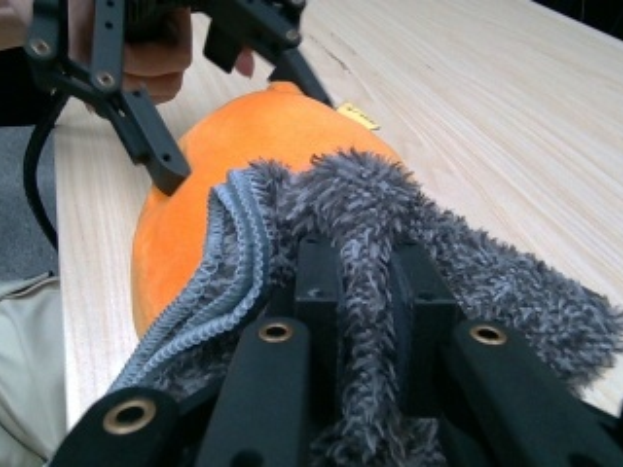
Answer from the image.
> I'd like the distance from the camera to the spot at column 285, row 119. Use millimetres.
160 millimetres
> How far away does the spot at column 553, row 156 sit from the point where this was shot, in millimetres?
322 millimetres
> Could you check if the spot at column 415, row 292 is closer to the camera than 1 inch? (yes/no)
no
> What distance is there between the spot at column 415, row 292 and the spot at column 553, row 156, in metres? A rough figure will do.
0.31 metres
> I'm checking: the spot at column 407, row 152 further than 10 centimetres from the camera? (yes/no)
yes
